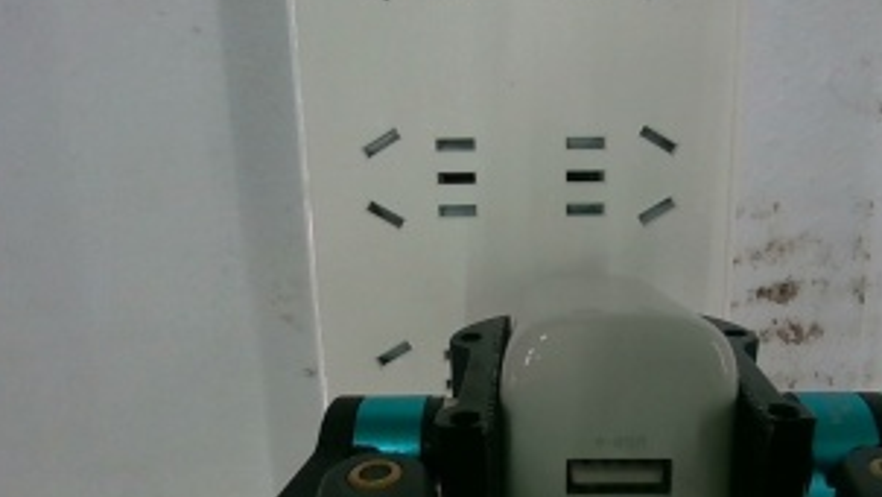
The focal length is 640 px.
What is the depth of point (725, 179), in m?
0.125
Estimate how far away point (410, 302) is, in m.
0.129
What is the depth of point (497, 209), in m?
0.124
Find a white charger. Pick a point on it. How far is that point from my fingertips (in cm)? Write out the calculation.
Where the fingertips would meet: at (580, 369), depth ≈ 11.2 cm
White charger: at (620, 372), depth ≈ 7.9 cm
Forward = object depth - fingertip depth = 7.9 - 11.2 = -3.3 cm
Right of the fingertips ≈ 0.2 cm
Down from the fingertips ≈ -0.2 cm
Distance = √(forward² + right² + down²) = √((-3.3)² + 0.2² + (-0.2)²) = 3.3 cm
